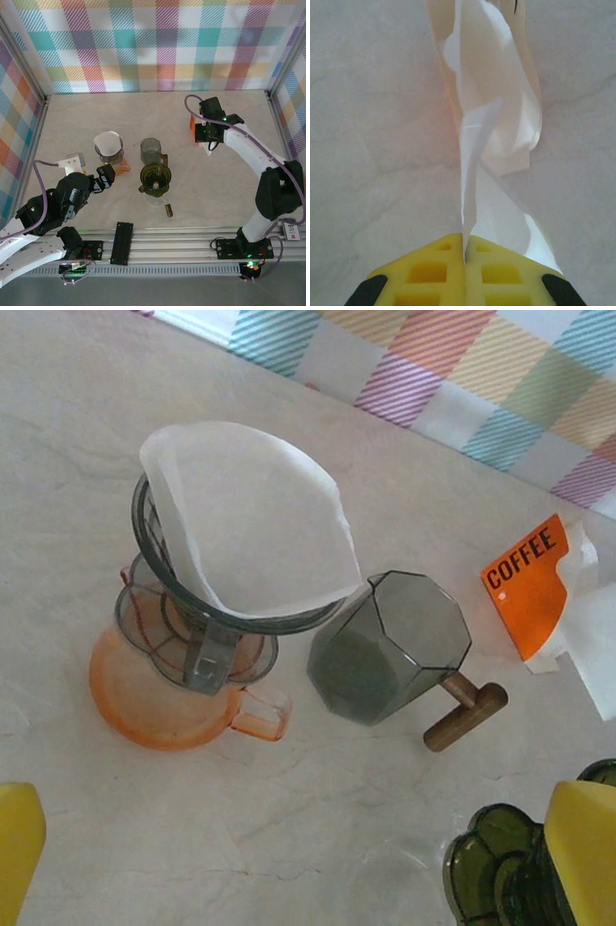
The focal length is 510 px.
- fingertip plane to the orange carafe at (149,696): 213 millimeters.
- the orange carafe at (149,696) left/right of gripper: Left.
